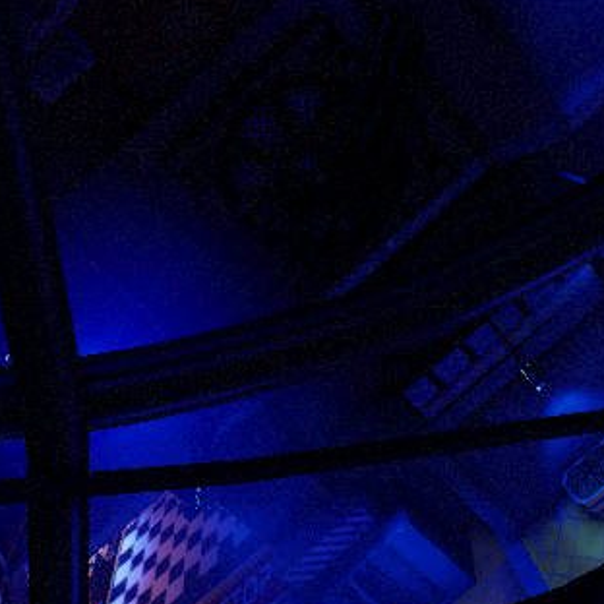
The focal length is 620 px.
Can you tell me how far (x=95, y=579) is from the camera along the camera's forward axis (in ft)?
100

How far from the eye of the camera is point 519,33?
11.0m

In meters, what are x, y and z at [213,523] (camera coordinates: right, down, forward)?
(-3.56, 8.86, 27.93)

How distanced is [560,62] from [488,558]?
12281 millimetres

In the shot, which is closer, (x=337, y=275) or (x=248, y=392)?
(x=248, y=392)

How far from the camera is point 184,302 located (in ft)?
32.2

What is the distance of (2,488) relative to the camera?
4.56 ft

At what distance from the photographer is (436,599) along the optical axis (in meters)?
16.9

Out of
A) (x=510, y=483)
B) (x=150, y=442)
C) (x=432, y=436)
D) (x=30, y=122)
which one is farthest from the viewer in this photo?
(x=510, y=483)

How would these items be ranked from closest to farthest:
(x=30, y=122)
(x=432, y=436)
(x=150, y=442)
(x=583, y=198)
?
(x=30, y=122) → (x=432, y=436) → (x=583, y=198) → (x=150, y=442)

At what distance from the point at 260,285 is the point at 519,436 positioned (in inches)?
500

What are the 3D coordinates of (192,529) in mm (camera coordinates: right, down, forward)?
(-4577, 9380, 28882)

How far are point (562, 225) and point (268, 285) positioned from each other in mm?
12528

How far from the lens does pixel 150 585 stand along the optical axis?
28.4m

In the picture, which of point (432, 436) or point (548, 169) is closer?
point (432, 436)

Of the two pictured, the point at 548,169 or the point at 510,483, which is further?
the point at 510,483

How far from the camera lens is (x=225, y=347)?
5.67 feet

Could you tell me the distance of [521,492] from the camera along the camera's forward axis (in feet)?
52.0

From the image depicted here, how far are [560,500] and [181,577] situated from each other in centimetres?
1664

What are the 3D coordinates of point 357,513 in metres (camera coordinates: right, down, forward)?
(1.39, 4.94, 16.00)

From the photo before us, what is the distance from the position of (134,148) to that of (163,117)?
88 centimetres

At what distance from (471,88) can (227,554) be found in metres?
20.3

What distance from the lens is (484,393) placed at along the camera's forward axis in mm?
14435
